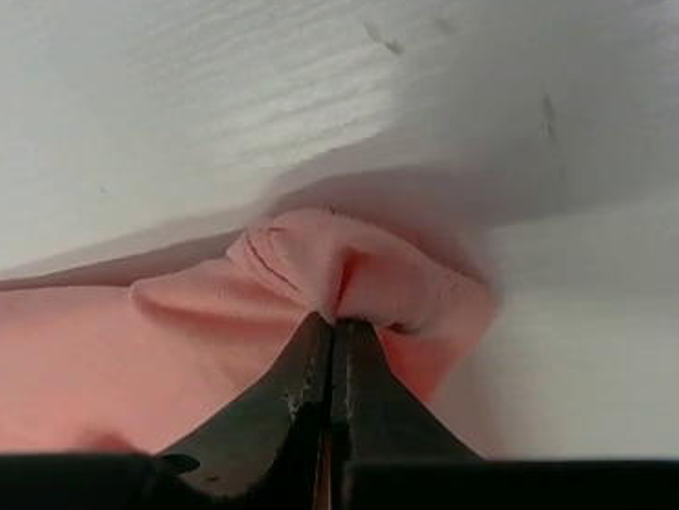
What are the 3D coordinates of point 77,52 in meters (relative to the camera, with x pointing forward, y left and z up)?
(0.143, 0.051, 0.040)

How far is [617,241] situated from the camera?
141 mm

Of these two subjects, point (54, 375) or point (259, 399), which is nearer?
point (259, 399)

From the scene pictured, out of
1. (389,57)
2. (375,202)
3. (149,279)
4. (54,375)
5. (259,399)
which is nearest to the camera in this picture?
(259,399)

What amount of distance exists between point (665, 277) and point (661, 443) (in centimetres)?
5.8

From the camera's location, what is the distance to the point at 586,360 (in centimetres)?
16.6

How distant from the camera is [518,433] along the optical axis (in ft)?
0.628

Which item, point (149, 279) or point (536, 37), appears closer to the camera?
point (536, 37)

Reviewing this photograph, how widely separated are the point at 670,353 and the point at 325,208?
83mm

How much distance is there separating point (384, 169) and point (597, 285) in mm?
51

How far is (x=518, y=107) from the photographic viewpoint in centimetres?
12.7

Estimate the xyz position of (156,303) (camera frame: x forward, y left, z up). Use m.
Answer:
(0.181, 0.045, -0.012)

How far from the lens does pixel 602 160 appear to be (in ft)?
0.426

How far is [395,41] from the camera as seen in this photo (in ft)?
0.409

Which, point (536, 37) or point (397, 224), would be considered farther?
point (397, 224)

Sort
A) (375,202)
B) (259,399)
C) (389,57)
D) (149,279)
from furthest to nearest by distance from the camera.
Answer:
(149,279)
(375,202)
(389,57)
(259,399)

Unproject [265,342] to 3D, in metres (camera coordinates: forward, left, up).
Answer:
(0.175, 0.018, -0.021)

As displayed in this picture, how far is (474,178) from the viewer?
140mm

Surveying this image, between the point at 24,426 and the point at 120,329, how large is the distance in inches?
2.91

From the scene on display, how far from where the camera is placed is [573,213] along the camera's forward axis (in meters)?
0.139

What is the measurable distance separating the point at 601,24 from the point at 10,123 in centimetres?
12.4

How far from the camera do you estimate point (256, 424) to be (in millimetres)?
89

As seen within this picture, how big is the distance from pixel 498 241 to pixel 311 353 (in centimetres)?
5.2
